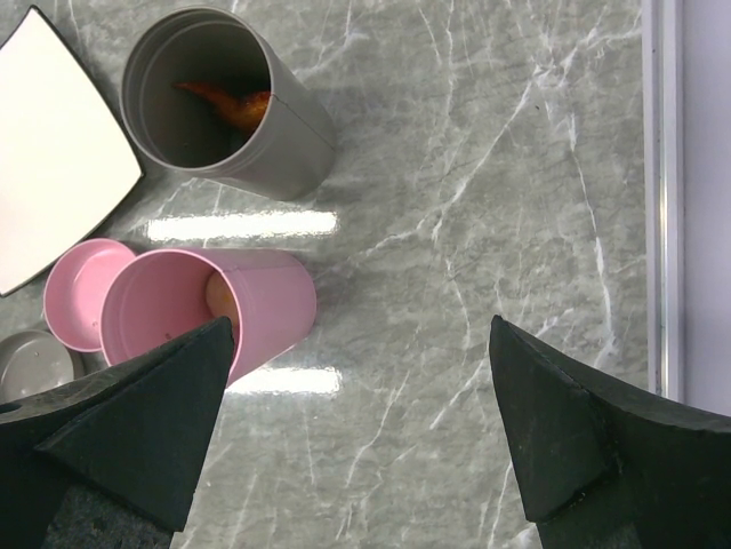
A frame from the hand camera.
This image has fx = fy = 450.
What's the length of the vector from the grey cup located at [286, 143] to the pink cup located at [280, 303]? approx 11.7 centimeters
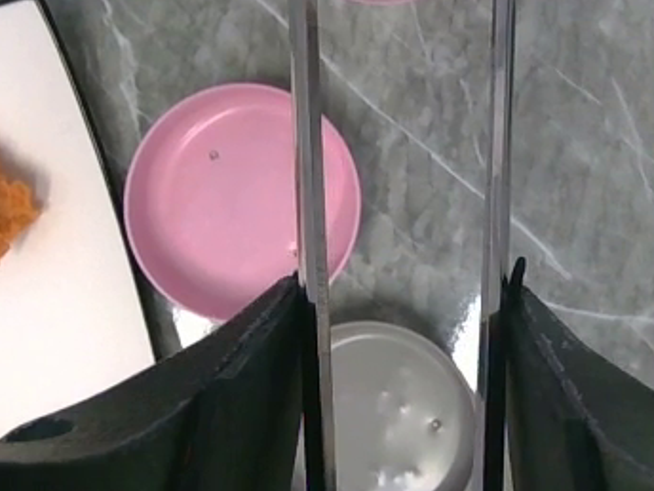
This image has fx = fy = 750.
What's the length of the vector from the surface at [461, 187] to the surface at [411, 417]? approx 12.1 centimeters
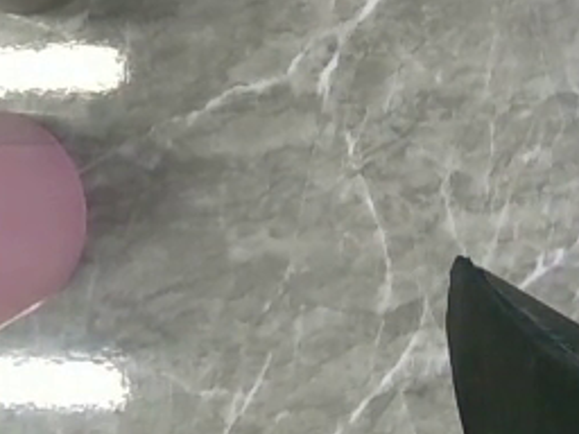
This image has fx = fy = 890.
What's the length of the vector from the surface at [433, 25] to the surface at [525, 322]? approx 31.0 centimeters
